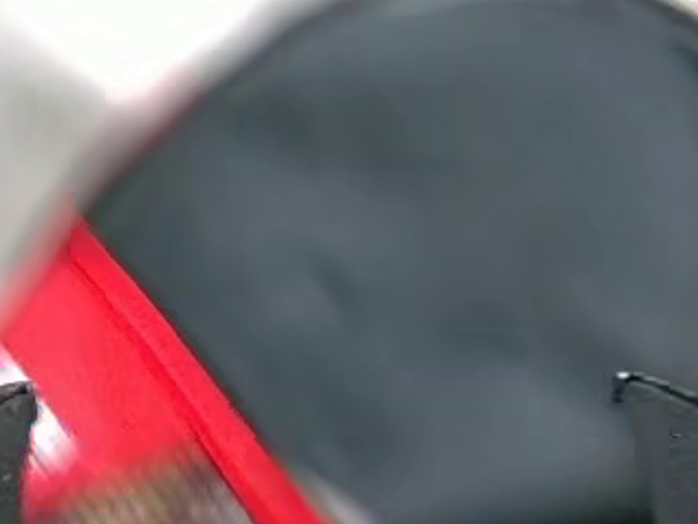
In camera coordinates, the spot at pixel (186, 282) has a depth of 22 cm.
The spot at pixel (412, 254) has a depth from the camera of 21 cm.
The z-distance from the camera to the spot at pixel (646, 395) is 10 cm.
